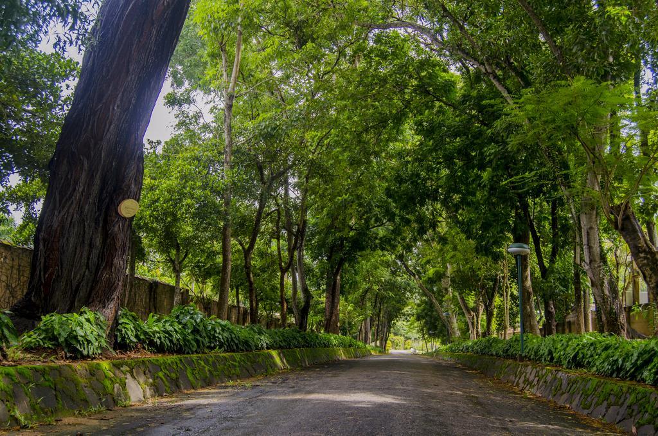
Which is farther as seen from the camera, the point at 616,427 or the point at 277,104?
the point at 277,104

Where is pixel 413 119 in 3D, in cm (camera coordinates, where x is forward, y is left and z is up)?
(1572, -259, 300)

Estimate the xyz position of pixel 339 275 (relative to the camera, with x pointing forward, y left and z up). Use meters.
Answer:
(25.11, -0.52, -2.81)

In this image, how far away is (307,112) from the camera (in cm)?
1422

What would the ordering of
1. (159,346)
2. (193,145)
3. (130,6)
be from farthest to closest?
(193,145), (159,346), (130,6)

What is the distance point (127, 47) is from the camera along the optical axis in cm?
686

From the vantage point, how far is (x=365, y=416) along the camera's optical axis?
536cm

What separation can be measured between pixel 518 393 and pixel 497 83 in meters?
6.35

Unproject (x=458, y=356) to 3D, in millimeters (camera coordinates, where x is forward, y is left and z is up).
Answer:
(24266, -6122, -6547)

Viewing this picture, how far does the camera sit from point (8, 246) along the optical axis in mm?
10219

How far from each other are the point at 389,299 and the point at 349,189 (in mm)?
27591

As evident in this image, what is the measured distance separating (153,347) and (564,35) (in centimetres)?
883

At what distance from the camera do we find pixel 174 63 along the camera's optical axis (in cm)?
2048

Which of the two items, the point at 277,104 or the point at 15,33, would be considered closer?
the point at 15,33

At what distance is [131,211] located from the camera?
7.21m

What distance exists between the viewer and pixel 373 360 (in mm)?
24812

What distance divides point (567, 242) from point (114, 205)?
42.3ft

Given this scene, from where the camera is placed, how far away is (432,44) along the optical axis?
13.3m

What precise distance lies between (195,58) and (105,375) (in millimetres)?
16521

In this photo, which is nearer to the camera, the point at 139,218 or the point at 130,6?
the point at 130,6

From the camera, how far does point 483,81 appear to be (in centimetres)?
1355

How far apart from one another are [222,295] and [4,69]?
7254 mm

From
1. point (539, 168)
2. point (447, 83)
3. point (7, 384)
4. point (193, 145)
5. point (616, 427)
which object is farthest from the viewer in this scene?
point (193, 145)
